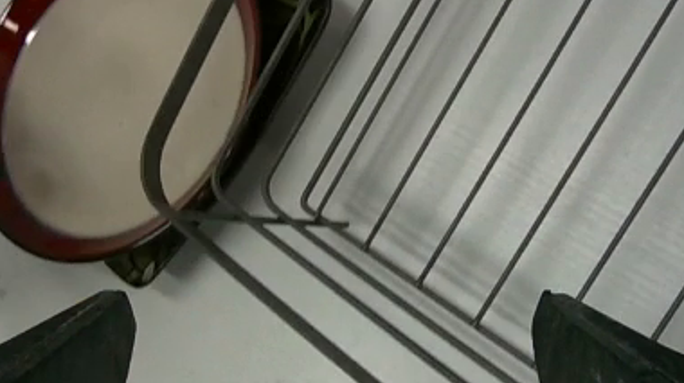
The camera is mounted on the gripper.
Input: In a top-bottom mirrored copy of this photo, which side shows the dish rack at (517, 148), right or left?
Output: Right.
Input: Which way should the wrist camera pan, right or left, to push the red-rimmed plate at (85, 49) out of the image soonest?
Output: Right.
